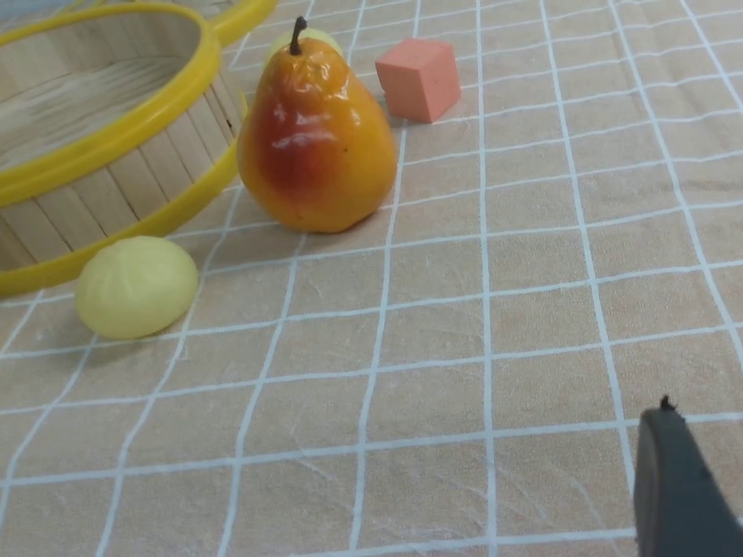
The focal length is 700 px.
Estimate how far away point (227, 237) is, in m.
0.38
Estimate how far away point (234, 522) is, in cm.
25.3
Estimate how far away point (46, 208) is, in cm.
35.1
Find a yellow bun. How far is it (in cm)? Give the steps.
Position in the image: (135, 287)
Opposite edges: (113, 243), (157, 331)
Apparent span = sqrt((157 - 113)**2 + (331 - 243)**2) = 98 px
True span ~ 4.5 cm
Depth = focal length * true span / apparent span = 700 * 4.5 / 98 = 32.1 cm
